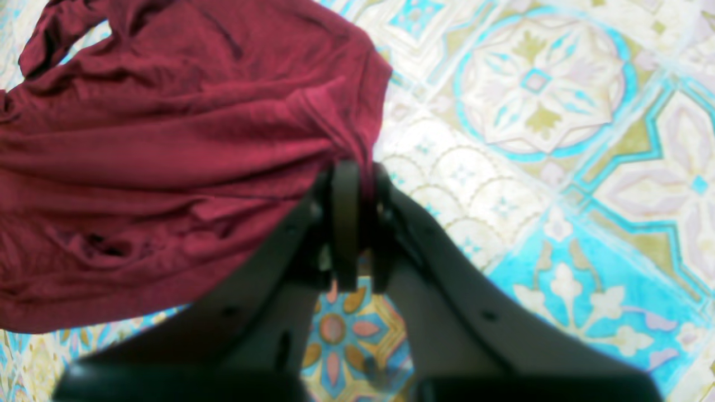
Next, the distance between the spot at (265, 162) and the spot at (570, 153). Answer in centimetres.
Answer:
16.6
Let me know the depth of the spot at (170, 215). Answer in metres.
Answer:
0.210
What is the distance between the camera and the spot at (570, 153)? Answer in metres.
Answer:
0.156
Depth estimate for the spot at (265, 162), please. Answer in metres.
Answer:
0.183
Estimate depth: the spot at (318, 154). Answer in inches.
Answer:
7.0
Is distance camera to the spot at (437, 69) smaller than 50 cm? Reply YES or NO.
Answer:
YES
